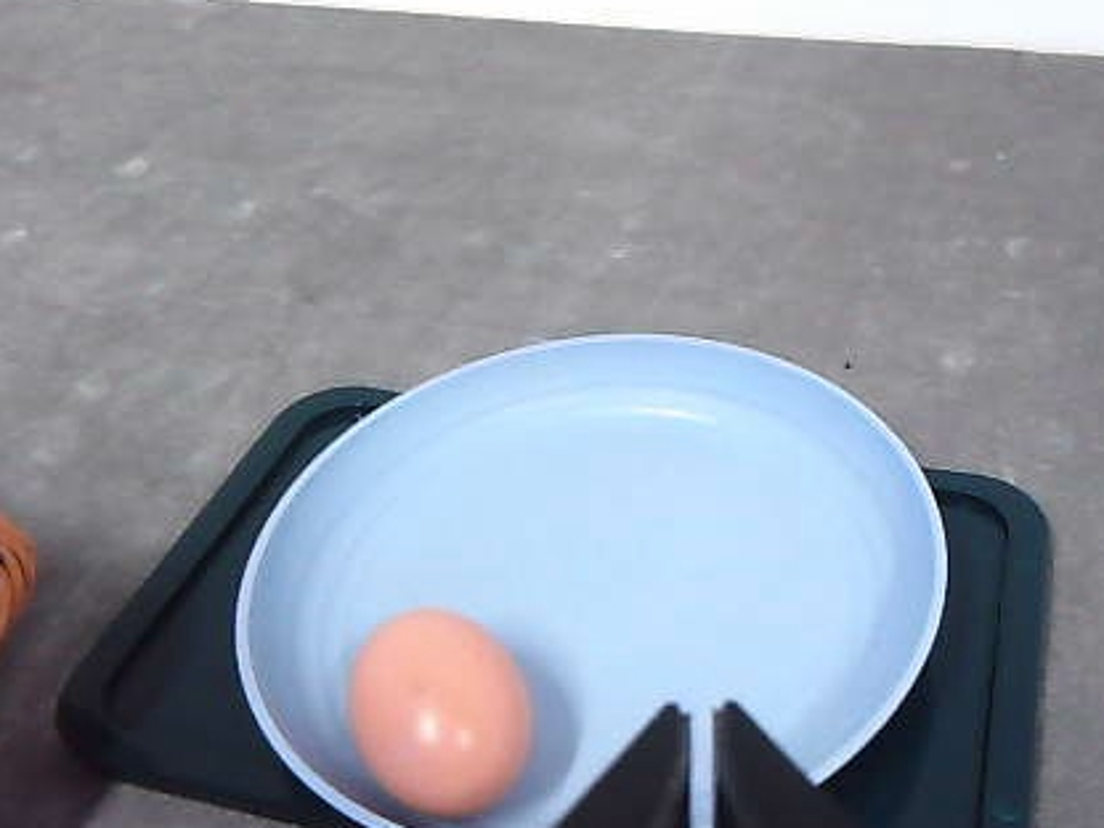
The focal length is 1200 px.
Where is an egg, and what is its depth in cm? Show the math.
Pixel: (441, 707)
Endpoints: (394, 618), (487, 805)
Span in pixels = √((487 − 394)² + (805 − 618)²) = 209 px
Physical span ≈ 5.3 cm
Distance = focal length × physical span ÷ span in pixels = 1200 × 5.3 ÷ 209 = 30.4 cm
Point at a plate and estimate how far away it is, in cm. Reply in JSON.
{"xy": [683, 521], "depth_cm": 37.9}
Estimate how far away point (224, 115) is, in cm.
63.1
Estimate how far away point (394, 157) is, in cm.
59.0
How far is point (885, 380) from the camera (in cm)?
44.5
